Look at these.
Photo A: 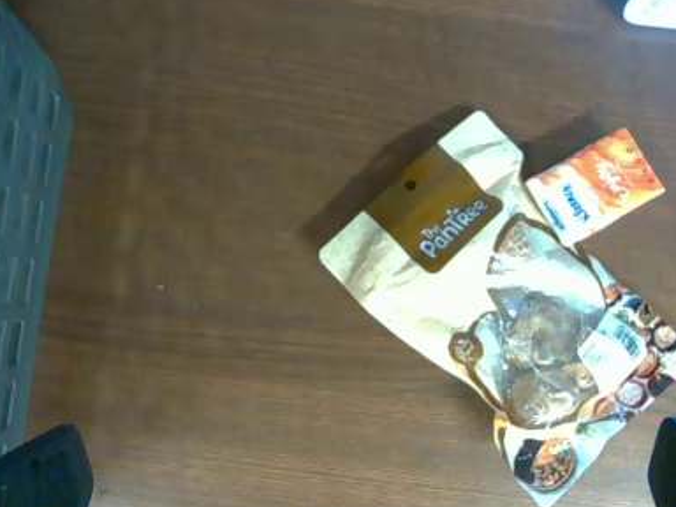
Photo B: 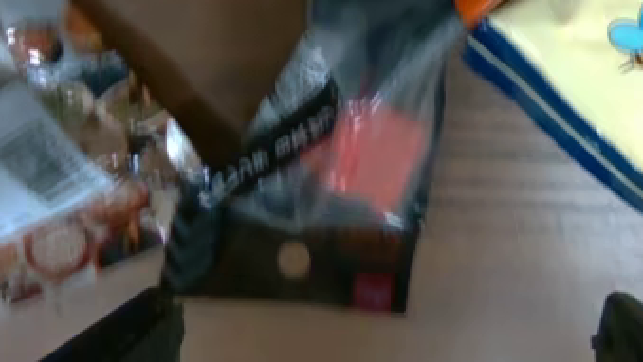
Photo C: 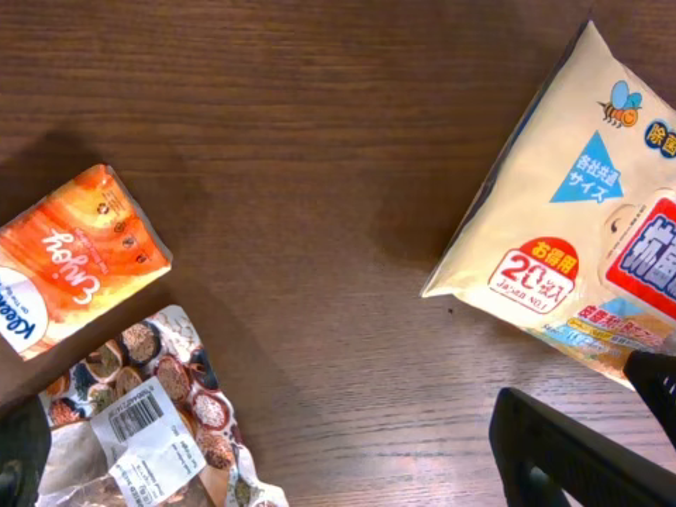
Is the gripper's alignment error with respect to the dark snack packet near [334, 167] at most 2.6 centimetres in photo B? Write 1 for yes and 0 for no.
1

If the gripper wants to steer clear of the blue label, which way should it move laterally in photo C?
Left.

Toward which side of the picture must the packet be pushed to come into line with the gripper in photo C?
Left.

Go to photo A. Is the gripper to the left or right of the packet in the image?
Left.

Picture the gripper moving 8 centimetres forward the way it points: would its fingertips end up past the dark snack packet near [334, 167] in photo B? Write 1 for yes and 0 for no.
1

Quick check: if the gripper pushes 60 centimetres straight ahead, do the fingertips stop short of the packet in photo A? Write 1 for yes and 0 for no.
0

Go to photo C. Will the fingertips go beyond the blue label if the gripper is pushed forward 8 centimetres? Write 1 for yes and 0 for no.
0

